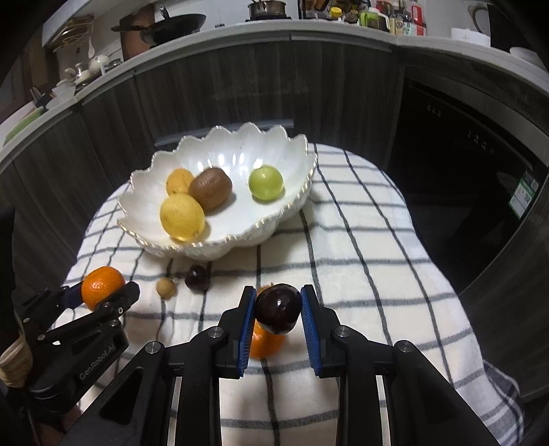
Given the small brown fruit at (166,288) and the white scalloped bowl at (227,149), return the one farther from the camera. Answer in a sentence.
Between the small brown fruit at (166,288) and the white scalloped bowl at (227,149), the greater distance from the camera belongs to the white scalloped bowl.

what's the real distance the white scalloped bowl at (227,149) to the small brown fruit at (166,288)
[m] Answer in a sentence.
Taking depth into account, the white scalloped bowl at (227,149) and the small brown fruit at (166,288) are 0.275 meters apart.

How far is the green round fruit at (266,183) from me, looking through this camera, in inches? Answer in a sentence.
From the lens, the green round fruit at (266,183) is about 10.7 inches away.

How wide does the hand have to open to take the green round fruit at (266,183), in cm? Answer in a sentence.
The green round fruit at (266,183) measures 4.7 centimeters across.

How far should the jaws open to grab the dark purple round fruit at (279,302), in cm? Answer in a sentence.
The dark purple round fruit at (279,302) measures 2.4 centimeters across.

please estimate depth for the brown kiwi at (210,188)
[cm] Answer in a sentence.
The camera sees the brown kiwi at (210,188) at a depth of 26.2 centimeters.

